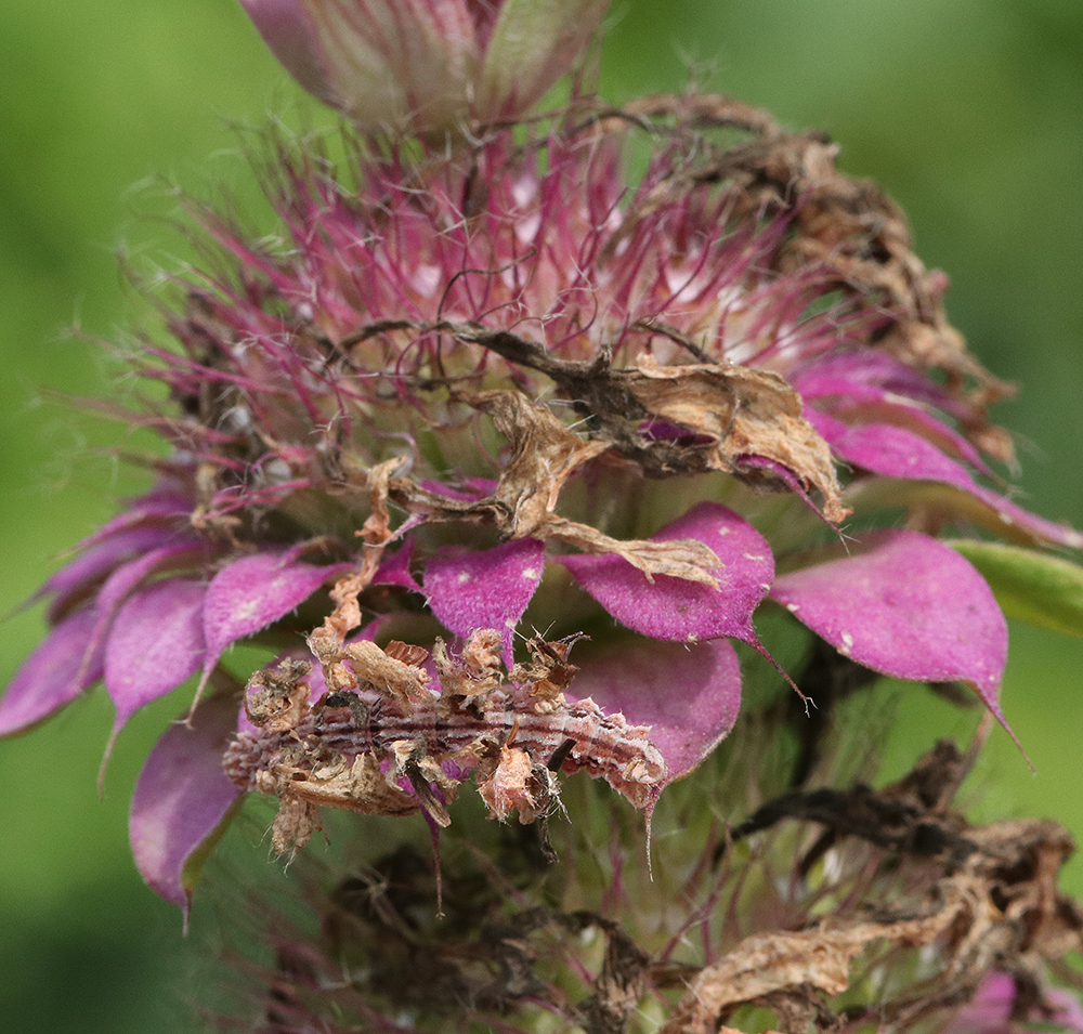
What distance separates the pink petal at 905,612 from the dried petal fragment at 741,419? 0.9 centimetres
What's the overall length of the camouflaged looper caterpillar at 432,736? 1.4 centimetres
